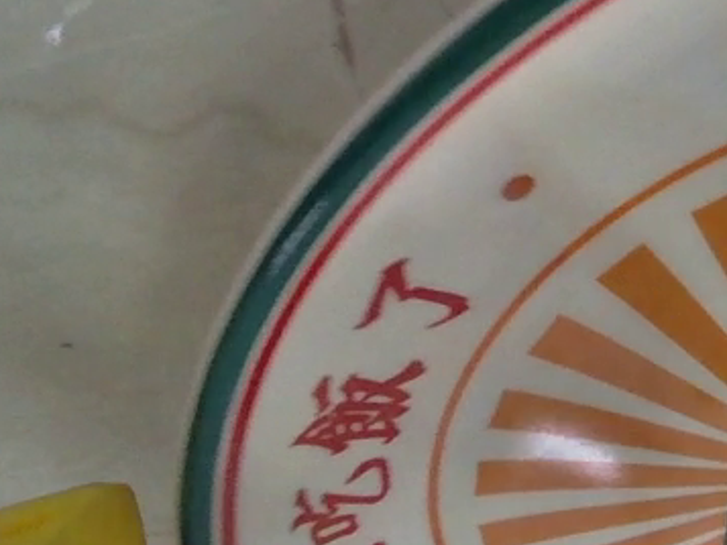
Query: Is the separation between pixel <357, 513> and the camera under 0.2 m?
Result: yep
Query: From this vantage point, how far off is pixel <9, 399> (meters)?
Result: The depth is 0.110 m.
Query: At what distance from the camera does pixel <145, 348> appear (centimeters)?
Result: It's about 10.4 cm away.
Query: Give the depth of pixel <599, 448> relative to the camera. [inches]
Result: Roughly 3.8 in from the viewpoint.
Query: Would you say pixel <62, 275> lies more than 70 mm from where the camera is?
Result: yep
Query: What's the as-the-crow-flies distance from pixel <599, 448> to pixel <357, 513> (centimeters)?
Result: That's roughly 3.0 cm.
